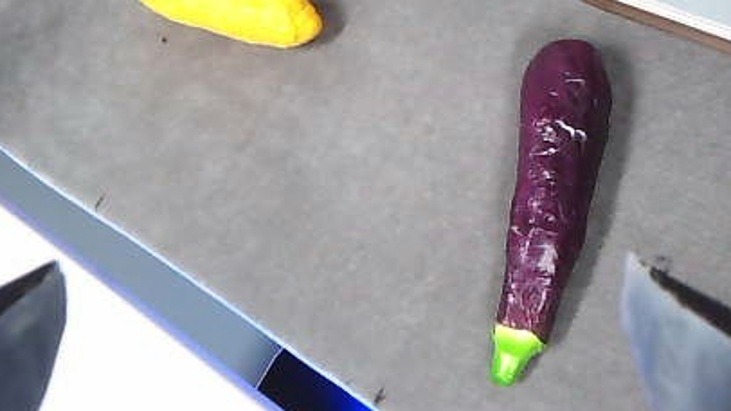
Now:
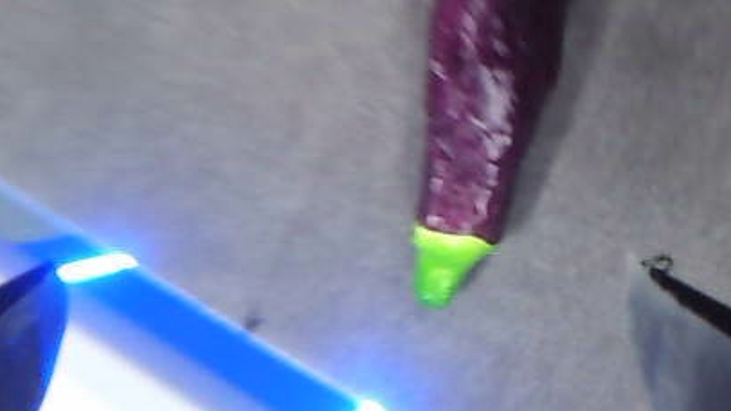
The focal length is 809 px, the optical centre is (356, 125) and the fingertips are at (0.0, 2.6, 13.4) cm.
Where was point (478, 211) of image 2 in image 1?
[534, 317]
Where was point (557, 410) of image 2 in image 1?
out of view
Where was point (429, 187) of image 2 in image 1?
[506, 300]
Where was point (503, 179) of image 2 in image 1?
[550, 298]
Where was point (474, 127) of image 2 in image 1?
[534, 265]
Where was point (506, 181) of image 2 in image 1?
[552, 301]
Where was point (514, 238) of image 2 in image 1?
[554, 349]
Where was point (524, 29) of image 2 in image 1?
[566, 211]
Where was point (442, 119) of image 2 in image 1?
[516, 259]
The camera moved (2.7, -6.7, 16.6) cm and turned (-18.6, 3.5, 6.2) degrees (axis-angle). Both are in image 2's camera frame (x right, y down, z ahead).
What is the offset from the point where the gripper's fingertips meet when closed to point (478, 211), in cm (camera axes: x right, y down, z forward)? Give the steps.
In image 1: (534, 317)
Lens distortion: small
Without the rotation = (534, 317) rotated by (18.6, -3.5, -6.2) degrees = (485, 33)
Disparity in y = 33 - 211 = -178 px
Pixels from centre = 33 - 125 = -92 px
Depth = (focal length * move down - pixels from centre * move ahead) / disparity = (809 * (-6.7) - (-92) * 16.6) / (-178) = (-5420.3 - (-1527.2)) / (-178) = -3893.1 / (-178) = 21.9 cm
Right of the camera = (x - centre x) * depth / focal length = (478 - 356) * 21.9 / 809 = 3.3 cm
Down from the camera = (y - centre y) * depth / focal length = (211 - 125) * 21.9 / 809 = 2.3 cm
Offset = (right, down, depth) - fingertips = (3.3, 2.3, 21.9) - (0.0, 2.6, 13.4) = (3.3, -0.3, 8.5) cm
Is that point where the fingertips would close? no
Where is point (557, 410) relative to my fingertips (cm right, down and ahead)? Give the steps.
In image 1: out of view, so can't triangulate
Depth by eye: about 24.1 cm
Right of the camera = (x - centre x) * depth / focal length = (557 - 356) * 24.1 / 809 = 6.0 cm
Down from the camera = (y - centre y) * depth / focal length = (410 - 125) * 24.1 / 809 = 8.5 cm
Offset = (right, down, depth) - fingertips = (6.0, 8.5, 24.1) - (0.0, 2.6, 13.4) = (6.0, 5.9, 10.7) cm
Is that point where the fingertips would close? no
